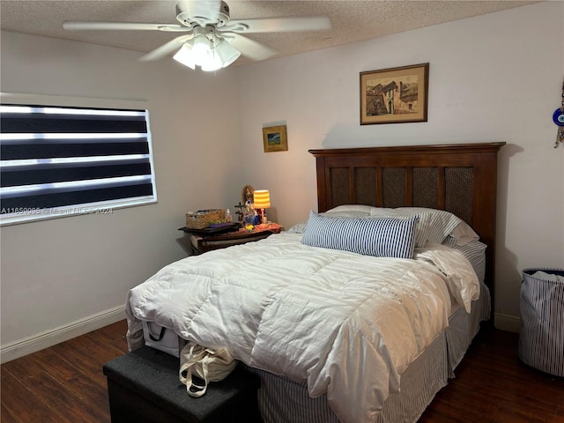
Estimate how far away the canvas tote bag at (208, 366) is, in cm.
198.2
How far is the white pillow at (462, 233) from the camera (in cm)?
305.3
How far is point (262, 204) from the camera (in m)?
4.148
